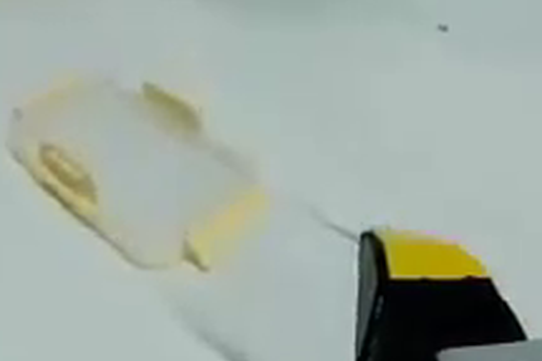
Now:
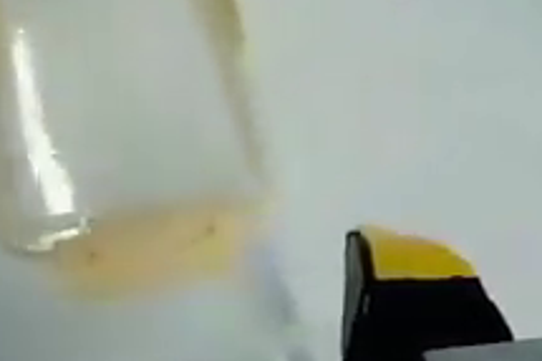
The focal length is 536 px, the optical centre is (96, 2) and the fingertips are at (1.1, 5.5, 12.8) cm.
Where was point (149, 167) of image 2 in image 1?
[195, 199]
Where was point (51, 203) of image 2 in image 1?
[155, 235]
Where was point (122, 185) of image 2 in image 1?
[186, 211]
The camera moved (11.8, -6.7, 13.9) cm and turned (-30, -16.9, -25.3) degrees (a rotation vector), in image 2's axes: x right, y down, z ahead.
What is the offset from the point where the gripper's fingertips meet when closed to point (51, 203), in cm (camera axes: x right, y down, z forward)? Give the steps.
In image 1: (155, 235)
Lens distortion: noticeable, but triangulation still works here
With the camera's turn undone = (155, 235) rotated by (30, 16.9, 25.3) degrees = (266, -11)
Disparity in x = 266 − 51 = 215 px
Pixels from centre = 266 − 96 = 170 px
Depth = (focal length × move right − pixels from centre × move ahead) / disparity = (536 × 11.8 − 170 × 13.9) / 215 = (6324.8 − 2363) / 215 = 3961.8 / 215 = 18.4 cm
Right of the camera ≈ -1.6 cm
Down from the camera ≈ 7.3 cm
Offset = (right, down, depth) − fingertips = (-1.6, 7.3, 18.4) − (1.1, 5.5, 12.8) = (-2.7, 1.8, 5.6) cm
Between the fingers? no
